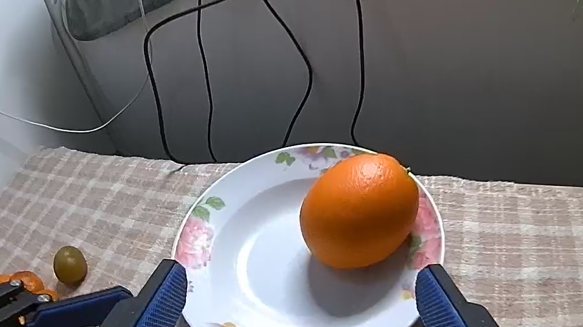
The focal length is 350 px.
Question: How broad is the large orange located at (357, 213)?
Answer: 74 mm

Question: How far away from the viewer does the green fruit sit?
Answer: 249 mm

Question: Where along the depth axis is the large orange located at (357, 213), counting from the camera?
Answer: 187 mm

